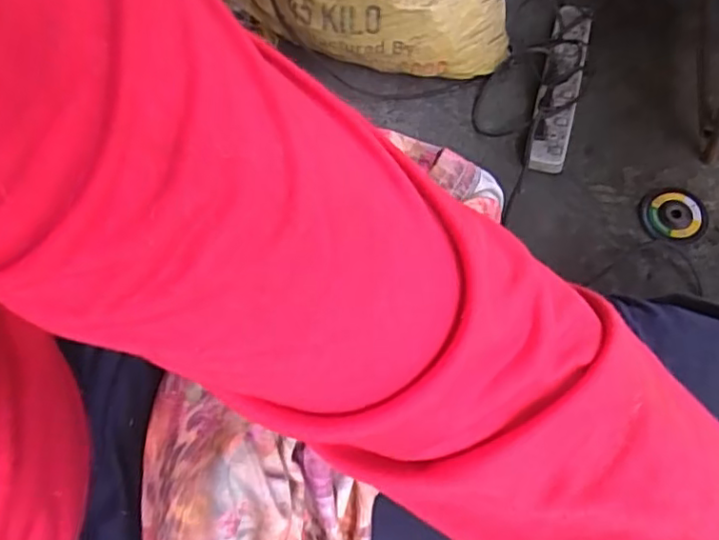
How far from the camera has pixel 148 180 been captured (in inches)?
5.27

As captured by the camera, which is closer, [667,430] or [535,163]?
[667,430]

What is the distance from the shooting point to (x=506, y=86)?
1.014 metres

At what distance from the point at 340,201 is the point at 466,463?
0.361 ft

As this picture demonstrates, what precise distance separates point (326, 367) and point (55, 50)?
0.320ft

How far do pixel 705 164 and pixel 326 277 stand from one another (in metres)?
0.917

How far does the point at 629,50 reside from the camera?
3.261ft

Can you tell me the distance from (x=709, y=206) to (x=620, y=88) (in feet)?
0.827

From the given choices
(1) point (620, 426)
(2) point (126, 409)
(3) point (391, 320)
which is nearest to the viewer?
(3) point (391, 320)

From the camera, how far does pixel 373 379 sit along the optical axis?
179 mm

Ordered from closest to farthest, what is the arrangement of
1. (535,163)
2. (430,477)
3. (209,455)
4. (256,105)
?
(256,105)
(430,477)
(209,455)
(535,163)

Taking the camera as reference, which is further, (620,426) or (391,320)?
(620,426)

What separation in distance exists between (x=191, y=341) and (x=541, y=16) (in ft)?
3.496

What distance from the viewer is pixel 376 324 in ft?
0.552

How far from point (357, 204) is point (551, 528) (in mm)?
144

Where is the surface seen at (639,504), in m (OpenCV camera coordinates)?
(0.094, 0.078, 0.205)

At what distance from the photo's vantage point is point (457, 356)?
182 millimetres

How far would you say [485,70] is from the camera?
998 mm

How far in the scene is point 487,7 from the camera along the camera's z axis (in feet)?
3.150

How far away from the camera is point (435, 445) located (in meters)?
0.207

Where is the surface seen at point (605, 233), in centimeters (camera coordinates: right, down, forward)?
(35.7, -5.2, 85.8)

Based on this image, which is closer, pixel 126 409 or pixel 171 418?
pixel 171 418

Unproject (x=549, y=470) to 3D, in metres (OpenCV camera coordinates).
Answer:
(0.065, 0.068, 0.211)
